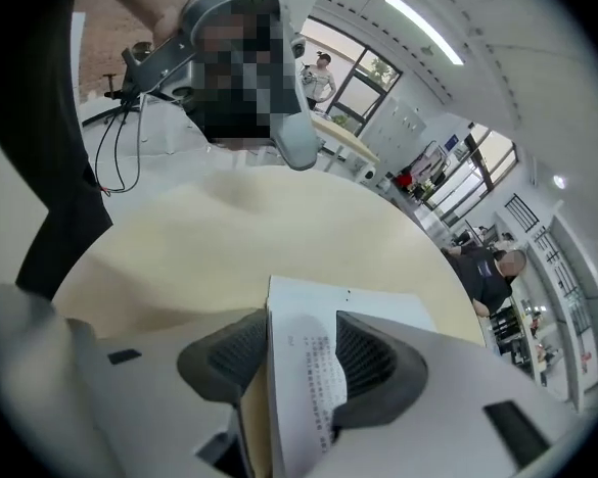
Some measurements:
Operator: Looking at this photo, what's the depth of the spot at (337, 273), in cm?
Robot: Approx. 18.0cm
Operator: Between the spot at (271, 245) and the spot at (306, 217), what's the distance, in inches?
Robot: Approx. 3.2in
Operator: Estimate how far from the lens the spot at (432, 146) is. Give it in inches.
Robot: Approx. 97.6in
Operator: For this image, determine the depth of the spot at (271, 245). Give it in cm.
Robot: Approx. 17.0cm
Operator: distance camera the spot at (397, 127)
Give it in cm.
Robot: Approx. 223.8cm
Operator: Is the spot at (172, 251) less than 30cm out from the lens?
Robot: Yes
